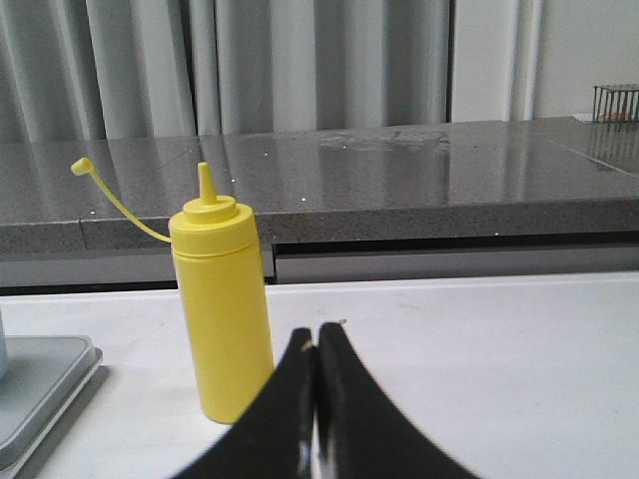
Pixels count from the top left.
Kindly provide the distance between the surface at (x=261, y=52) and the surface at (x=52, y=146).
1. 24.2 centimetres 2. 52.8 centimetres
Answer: 2
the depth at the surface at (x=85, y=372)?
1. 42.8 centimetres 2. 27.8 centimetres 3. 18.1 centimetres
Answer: 1
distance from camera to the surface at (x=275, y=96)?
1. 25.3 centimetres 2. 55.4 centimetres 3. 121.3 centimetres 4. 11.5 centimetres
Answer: 3
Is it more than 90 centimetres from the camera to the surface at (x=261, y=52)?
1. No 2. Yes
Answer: 2
